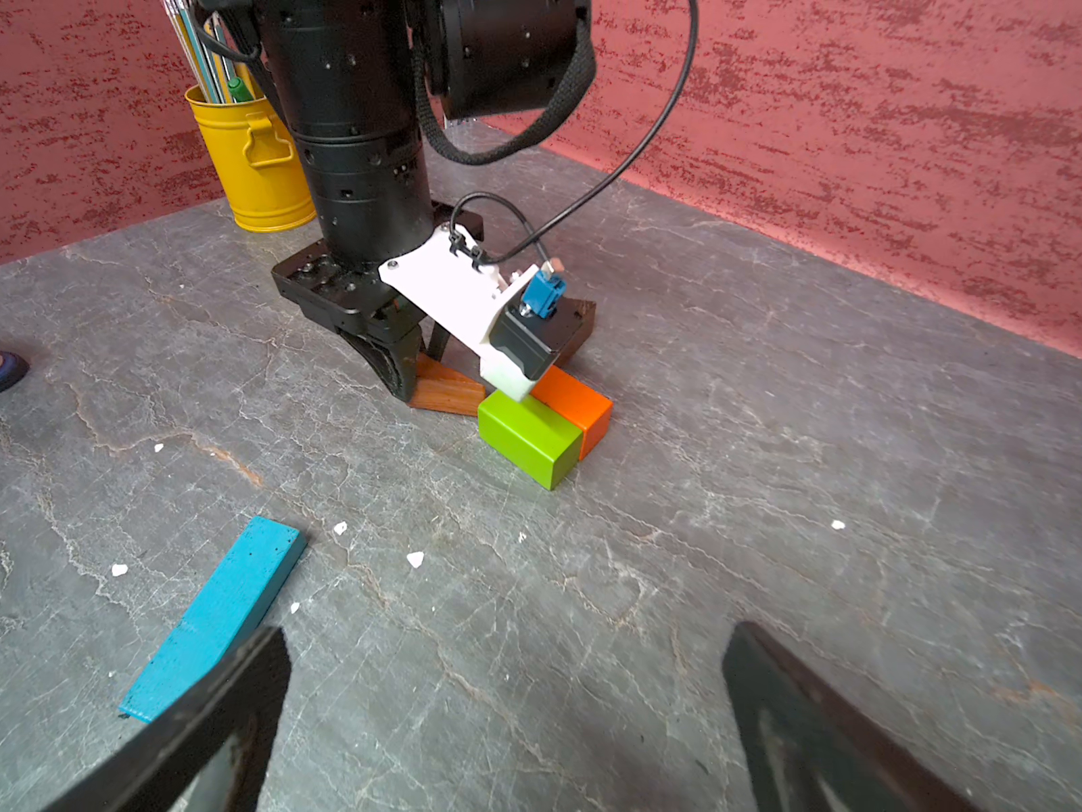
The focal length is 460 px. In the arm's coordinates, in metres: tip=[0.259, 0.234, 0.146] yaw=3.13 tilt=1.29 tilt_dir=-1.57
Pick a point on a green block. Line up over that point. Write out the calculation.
Green block: at (527, 432)
Going straight down, the gripper lands at: (509, 788)
Gap right in the picture ≈ 0.011 m
Gap up in the picture ≈ 0.150 m
Picture right, in the arm's axes = (cos(yaw), sin(yaw)) = (cos(3.13), sin(3.13)) = (-1.000, 0.012)
Picture up, in the arm's axes = (-sin(yaw), cos(yaw)) = (-0.012, -1.000)
Move = gap right · picture right + gap up · picture up = 0.011 · (-1.000, 0.012) + 0.150 · (-0.012, -1.000) = (-0.013, -0.150) m
New position = tip + move = (0.259, 0.234) + (-0.013, -0.150) = (0.246, 0.084) m
Length of the move = √((-0.013)² + (-0.150)²) = 0.151 m
Lined up to begin with (within 0.02 m)? 0.151 ≥ 0.02, so no
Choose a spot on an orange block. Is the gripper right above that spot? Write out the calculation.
Orange block: at (558, 390)
Going straight down, the gripper lands at: (509, 788)
Gap right in the picture ≈ 0.033 m
Gap up in the picture ≈ 0.182 m
Picture right, in the arm's axes = (cos(yaw), sin(yaw)) = (cos(3.13), sin(3.13)) = (-1.000, 0.012)
Picture up, in the arm's axes = (-sin(yaw), cos(yaw)) = (-0.012, -1.000)
Move = gap right · picture right + gap up · picture up = 0.033 · (-1.000, 0.012) + 0.182 · (-0.012, -1.000) = (-0.035, -0.182) m
New position = tip + move = (0.259, 0.234) + (-0.035, -0.182) = (0.224, 0.052) m
Length of the move = √((-0.035)² + (-0.182)²) = 0.185 m
Lined up (within 0.02 m)? 0.185 ≥ 0.02, so no
